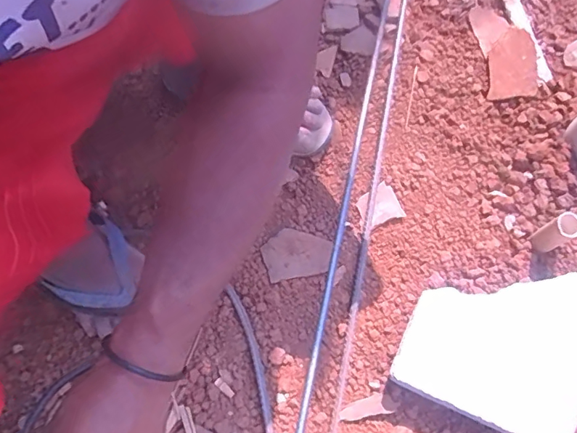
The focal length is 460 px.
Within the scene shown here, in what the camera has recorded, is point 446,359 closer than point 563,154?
Yes

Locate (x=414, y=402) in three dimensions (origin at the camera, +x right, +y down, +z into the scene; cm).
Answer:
(15.5, 22.9, 54.6)

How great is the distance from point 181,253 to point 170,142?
385mm

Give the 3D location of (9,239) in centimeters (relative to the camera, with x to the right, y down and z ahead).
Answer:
(-17.3, 1.5, 30.0)

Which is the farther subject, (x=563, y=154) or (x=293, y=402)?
(x=563, y=154)

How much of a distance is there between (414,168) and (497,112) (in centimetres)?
16.3

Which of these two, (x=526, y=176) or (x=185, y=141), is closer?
(x=185, y=141)

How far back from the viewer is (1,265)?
291 millimetres

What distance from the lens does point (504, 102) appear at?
0.678 m

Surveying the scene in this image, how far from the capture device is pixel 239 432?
54.8cm

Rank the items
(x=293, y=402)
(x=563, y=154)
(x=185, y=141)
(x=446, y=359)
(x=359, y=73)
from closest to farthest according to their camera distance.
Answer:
(x=185, y=141) < (x=446, y=359) < (x=293, y=402) < (x=563, y=154) < (x=359, y=73)

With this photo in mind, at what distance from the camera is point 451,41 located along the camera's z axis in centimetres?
72.1

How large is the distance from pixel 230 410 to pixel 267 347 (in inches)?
3.38

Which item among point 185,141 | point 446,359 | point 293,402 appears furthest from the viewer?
point 293,402

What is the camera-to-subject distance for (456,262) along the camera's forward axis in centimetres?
60.4

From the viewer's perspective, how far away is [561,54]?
687mm

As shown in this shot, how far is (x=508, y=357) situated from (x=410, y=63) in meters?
0.453

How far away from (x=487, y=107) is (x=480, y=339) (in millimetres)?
367

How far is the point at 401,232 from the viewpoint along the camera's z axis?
627 millimetres

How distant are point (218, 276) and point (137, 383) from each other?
9.5 cm

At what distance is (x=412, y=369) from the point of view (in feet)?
1.636

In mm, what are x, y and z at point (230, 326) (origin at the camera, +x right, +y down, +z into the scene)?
(-73, 141, 588)

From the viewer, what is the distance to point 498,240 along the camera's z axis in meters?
0.602
